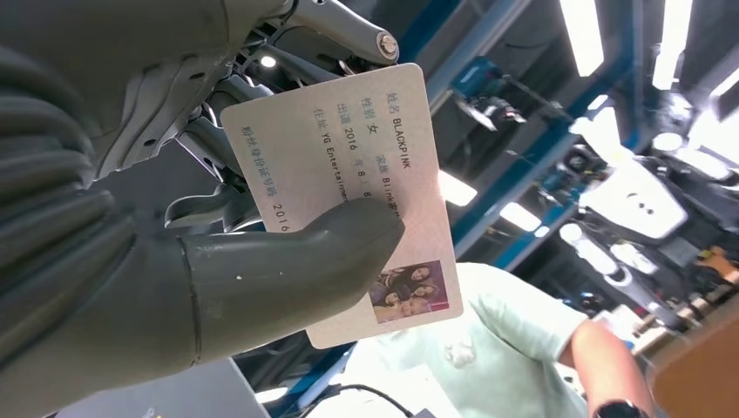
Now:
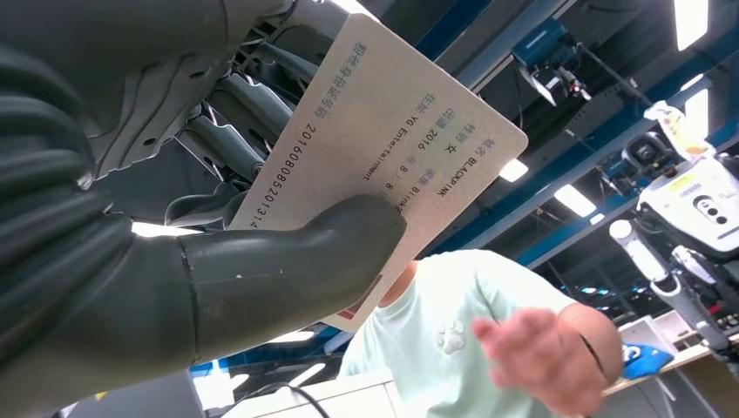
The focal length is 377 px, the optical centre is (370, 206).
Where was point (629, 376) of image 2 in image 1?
hidden
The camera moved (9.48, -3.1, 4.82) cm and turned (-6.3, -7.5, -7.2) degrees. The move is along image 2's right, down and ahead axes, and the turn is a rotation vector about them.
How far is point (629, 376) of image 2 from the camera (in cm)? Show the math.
In image 1: hidden, so can't triangulate
Estimated depth ≈ 203.9 cm
